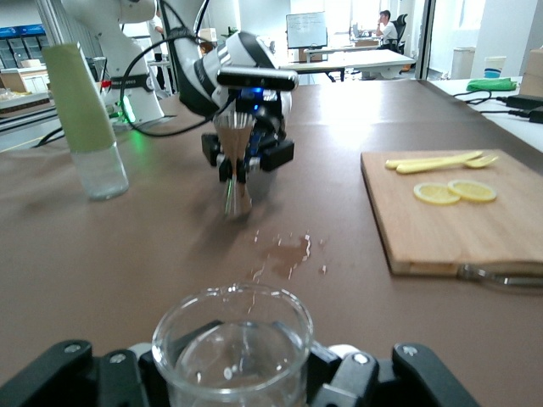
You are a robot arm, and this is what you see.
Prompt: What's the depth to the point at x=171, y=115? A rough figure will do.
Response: Approx. 1.14m.

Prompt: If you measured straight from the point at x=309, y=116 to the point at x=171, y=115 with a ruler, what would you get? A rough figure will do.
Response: Approx. 0.49m.

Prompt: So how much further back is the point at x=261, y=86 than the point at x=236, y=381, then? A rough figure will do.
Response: Approx. 0.29m.

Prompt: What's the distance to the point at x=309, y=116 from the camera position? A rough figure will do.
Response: Approx. 0.98m.

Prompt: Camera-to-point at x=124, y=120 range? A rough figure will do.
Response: Approx. 1.02m.

